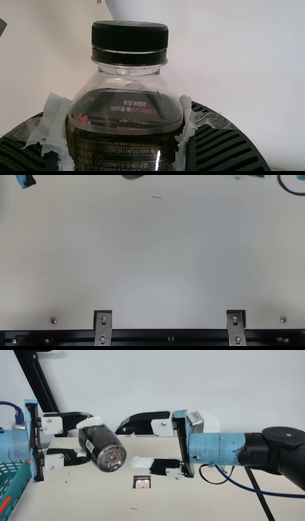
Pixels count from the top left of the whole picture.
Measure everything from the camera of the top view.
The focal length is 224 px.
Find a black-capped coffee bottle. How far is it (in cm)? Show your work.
Pixel: (128, 155)
Opposite edges: (66, 130), (183, 130)
Size in pixels = 183 - 66 = 117 px
True size: about 5.3 cm
Depth = focal length * true size / size in pixels = 224 * 5.3 / 117 = 10.1 cm
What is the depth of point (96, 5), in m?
0.521
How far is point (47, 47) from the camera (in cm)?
42.1
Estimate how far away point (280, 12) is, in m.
0.459
